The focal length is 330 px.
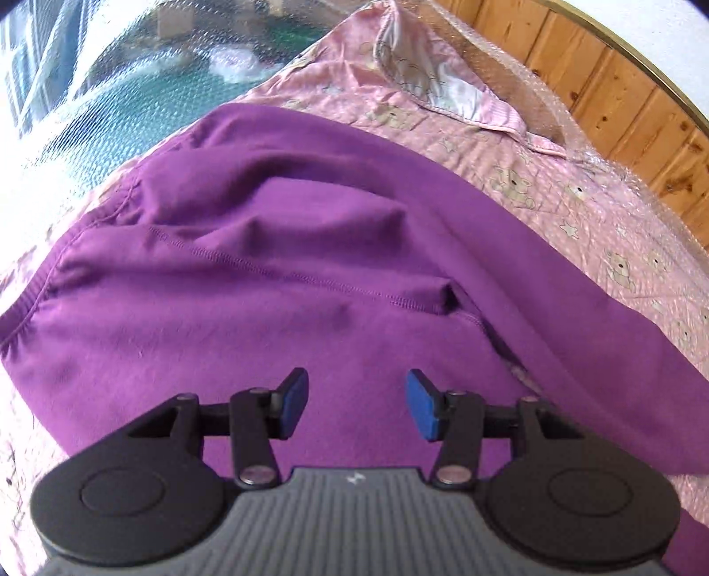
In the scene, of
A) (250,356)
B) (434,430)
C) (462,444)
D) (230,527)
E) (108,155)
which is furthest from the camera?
(108,155)

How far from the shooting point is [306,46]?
0.379m

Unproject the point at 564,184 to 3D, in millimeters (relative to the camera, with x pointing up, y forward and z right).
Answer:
(156, 360, 275)

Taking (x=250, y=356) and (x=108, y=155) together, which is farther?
(x=108, y=155)

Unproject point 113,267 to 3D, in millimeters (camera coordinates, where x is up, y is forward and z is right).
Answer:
(25, 194, -179)

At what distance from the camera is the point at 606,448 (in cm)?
5.7

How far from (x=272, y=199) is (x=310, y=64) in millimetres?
250

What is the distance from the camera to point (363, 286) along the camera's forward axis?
0.738 ft

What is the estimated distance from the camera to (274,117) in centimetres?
26.8

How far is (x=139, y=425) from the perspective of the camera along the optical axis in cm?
7.1

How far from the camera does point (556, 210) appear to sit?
1.078ft

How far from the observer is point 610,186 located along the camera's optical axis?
36.0cm

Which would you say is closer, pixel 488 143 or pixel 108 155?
pixel 108 155

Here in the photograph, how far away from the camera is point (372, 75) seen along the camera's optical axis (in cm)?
35.8

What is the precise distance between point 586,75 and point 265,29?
1.538ft

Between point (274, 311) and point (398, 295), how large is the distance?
0.270 ft

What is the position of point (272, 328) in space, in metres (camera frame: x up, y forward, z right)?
(-0.017, 0.201, -0.053)

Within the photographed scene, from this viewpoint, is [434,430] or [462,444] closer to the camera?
[462,444]

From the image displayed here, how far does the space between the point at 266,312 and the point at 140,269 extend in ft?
0.330

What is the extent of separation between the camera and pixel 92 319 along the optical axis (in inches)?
6.99

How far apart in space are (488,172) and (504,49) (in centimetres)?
21.5

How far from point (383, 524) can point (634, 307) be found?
0.401 m

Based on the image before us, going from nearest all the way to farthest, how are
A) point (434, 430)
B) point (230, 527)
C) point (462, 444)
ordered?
point (230, 527)
point (462, 444)
point (434, 430)
